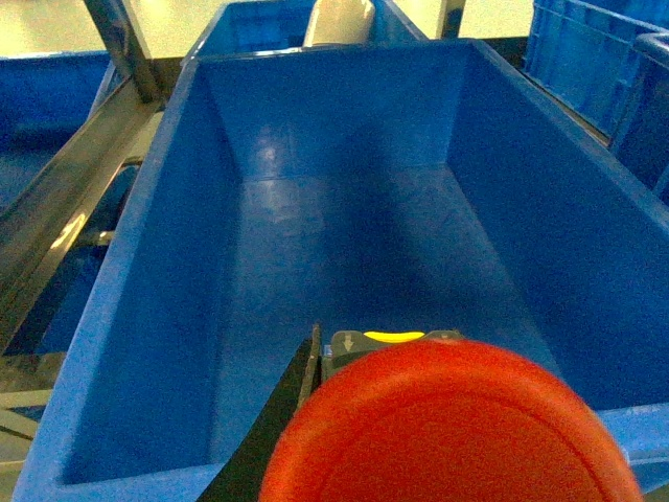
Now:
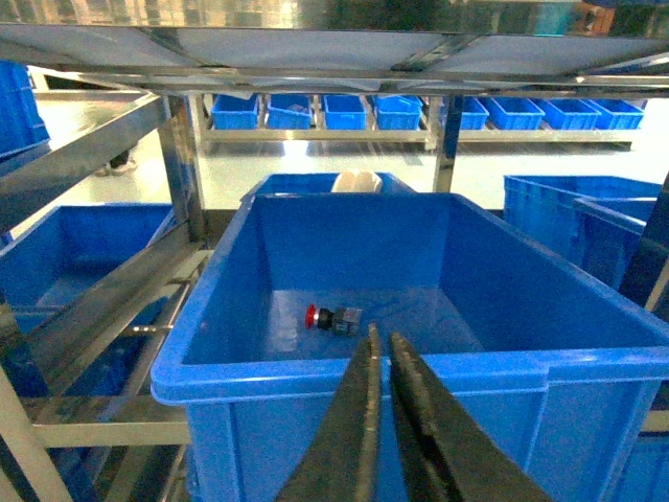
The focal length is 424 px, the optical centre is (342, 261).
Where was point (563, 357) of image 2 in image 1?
[652, 422]
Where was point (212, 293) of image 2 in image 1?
[124, 287]
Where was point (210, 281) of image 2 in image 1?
[122, 261]
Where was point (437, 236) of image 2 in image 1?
[447, 100]
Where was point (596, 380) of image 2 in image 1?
out of view
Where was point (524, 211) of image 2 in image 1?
[557, 40]
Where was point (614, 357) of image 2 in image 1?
out of view
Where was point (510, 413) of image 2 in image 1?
hidden
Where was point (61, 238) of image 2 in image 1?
out of view
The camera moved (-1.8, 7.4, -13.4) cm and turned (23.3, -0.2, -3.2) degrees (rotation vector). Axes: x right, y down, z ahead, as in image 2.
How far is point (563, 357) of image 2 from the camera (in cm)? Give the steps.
Same point in image 1: (652, 422)
Lens distortion: small
Without the rotation = (652, 422) rotated by (-23.3, 0.2, 3.2) degrees = (734, 699)
Disparity in y = 699 - 357 = 342 px
Pixels from centre = 699 - 261 = 438 px
Depth = (focal length × move down - pixels from centre × move ahead) / disparity = (424 × 7.4 - 438 × (-13.4)) / 342 = (3137.6 - (-5869.2)) / 342 = 9006.8 / 342 = 26.3 cm
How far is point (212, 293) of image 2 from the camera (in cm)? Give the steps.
Same point in image 1: (124, 287)
Lens distortion: small
Without the rotation = (124, 287) rotated by (-23.3, 0.2, 3.2) degrees = (95, 460)
Disparity in y = 460 - 293 = 167 px
Pixels from centre = 460 - 261 = 199 px
Depth = (focal length × move down - pixels from centre × move ahead) / disparity = (424 × 7.4 - 199 × (-13.4)) / 167 = (3137.6 - (-2666.6)) / 167 = 5804.2 / 167 = 34.8 cm
